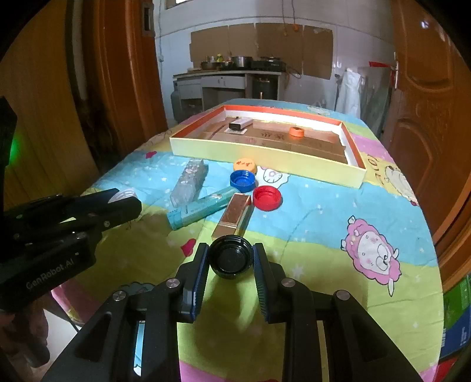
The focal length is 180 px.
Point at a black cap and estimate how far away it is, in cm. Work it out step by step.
Pixel: (231, 260)
Edges: (229, 279), (232, 234)
Size in pixels = √((232 - 229)² + (279 - 234)²) = 45 px
Actual size ≈ 3.0 cm
Distance from the camera = focal length · actual size / size in pixels = 180 · 3.0 / 45 = 12.0 cm
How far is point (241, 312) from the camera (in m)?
0.113
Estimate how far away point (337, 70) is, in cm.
137.8
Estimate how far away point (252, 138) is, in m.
0.315
